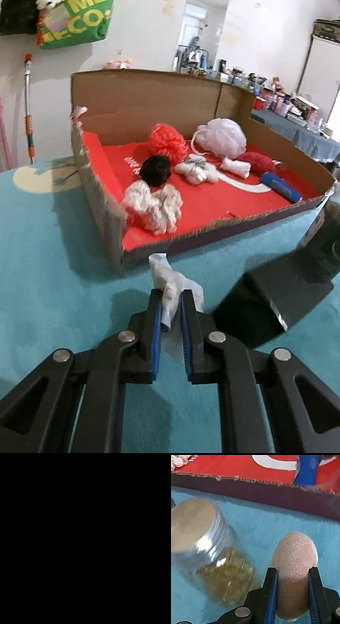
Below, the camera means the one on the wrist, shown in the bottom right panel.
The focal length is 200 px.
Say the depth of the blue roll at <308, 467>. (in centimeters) Approximately 19.0 centimeters.
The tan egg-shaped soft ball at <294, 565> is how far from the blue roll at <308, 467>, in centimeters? They're about 12.3 centimeters apart.
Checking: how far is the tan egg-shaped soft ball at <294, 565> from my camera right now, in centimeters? Looks like 11.3 centimeters.
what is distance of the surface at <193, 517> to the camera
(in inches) Depth: 3.8 inches.
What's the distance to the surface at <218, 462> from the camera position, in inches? 10.8 inches or so.
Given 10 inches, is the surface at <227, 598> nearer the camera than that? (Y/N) Y
